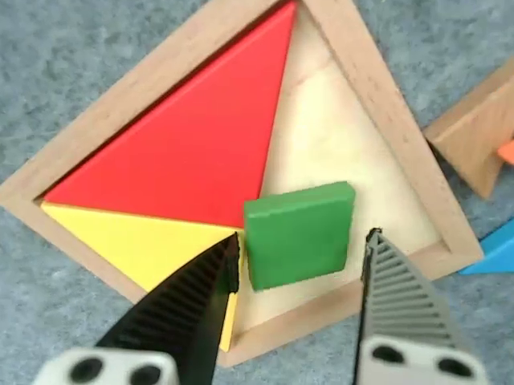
Prompt: What gripper opening do I need for the green square near (299, 234)? Measure in cm.
Response: Approximately 3.5 centimeters

Prompt: What's nearer the camera in this picture, the red triangle near (201, 136) or the yellow triangle near (144, 240)?
Response: The red triangle

Prompt: Compute the depth of the green square near (299, 234) in camera coordinates. Measure in cm.
Response: Approximately 11.9 centimeters

